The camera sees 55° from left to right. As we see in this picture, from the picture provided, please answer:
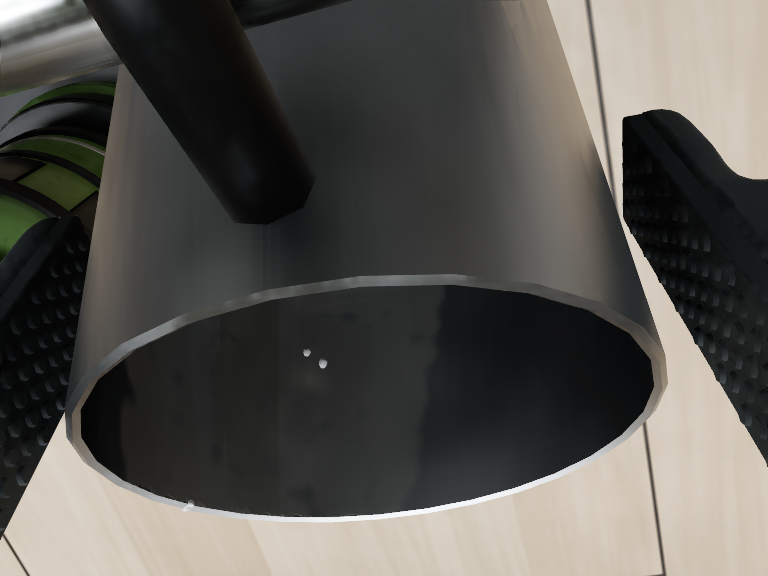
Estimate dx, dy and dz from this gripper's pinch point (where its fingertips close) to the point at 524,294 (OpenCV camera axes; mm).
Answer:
(37, 15, 16)

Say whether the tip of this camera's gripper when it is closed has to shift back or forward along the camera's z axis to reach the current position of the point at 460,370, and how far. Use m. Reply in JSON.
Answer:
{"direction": "forward", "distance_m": 0.021}

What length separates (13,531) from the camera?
110.9 cm

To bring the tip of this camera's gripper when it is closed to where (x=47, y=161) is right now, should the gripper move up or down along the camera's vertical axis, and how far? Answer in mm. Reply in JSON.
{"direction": "up", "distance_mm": 91}

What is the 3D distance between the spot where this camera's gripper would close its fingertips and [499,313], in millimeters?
43

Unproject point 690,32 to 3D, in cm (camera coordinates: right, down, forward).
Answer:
(31.5, -26.2, 75.7)

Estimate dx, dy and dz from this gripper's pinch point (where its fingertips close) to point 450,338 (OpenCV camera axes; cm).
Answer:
(2.2, 2.6, 2.7)

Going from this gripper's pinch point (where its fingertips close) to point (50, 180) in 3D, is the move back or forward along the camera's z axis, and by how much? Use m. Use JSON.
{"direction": "forward", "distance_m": 0.440}

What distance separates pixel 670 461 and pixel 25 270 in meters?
0.998

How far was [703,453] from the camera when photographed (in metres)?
0.980

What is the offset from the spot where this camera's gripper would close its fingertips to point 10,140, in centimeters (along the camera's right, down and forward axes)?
(-34.0, -12.3, 53.8)

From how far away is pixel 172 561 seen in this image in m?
1.118

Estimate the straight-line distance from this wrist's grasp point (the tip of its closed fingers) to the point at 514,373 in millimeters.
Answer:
49

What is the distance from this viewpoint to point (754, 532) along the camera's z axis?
3.388 ft

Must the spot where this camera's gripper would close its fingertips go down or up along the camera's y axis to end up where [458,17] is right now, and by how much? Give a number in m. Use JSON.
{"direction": "up", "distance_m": 0.026}

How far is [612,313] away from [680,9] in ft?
2.516

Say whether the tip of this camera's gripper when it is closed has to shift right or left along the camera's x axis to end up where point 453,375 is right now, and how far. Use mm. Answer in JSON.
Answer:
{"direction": "right", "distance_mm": 22}

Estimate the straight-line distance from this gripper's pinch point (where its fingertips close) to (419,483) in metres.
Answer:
0.059

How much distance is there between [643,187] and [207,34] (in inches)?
3.36

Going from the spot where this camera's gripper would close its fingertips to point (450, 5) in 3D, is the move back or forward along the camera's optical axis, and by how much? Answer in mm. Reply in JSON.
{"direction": "back", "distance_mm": 36}
